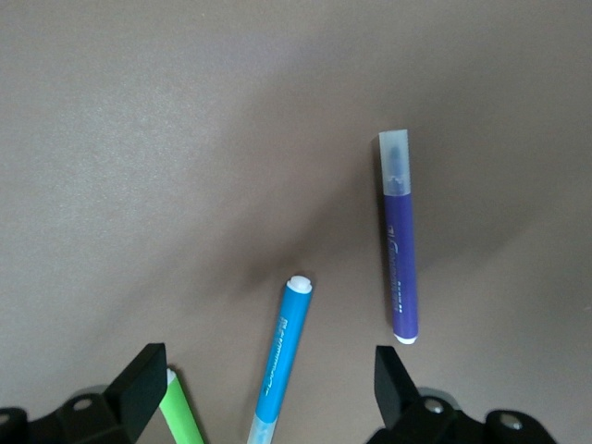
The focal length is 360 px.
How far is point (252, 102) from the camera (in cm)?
19.3
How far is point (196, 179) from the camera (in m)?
0.200
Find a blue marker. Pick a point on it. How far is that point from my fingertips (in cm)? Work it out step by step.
Where the fingertips would meet: at (274, 353), depth ≈ 16.4 cm
Blue marker: at (282, 361), depth ≈ 22.2 cm
Ahead = object depth - fingertip depth = 22.2 - 16.4 = 5.8 cm
Right of the fingertips ≈ 0.1 cm
Down from the fingertips ≈ 2.6 cm
Distance = √(ahead² + right² + down²) = √(5.8² + 0.1² + 2.6²) = 6.4 cm
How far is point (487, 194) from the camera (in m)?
0.219
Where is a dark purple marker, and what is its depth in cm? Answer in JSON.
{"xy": [399, 245], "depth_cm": 20.8}
